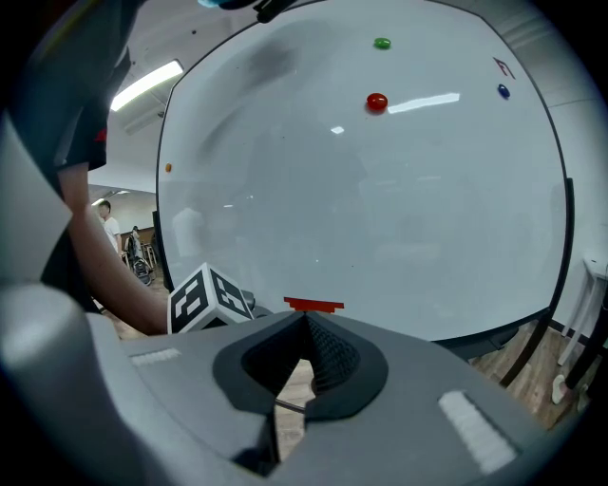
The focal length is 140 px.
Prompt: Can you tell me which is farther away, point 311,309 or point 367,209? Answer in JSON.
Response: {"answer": "point 311,309"}

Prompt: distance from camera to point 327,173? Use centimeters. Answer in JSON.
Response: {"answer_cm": 18.7}

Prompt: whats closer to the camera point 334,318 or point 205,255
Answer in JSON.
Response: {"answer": "point 334,318"}

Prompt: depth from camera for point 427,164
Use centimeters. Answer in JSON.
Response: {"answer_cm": 14.3}

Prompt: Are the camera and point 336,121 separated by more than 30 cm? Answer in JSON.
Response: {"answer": false}

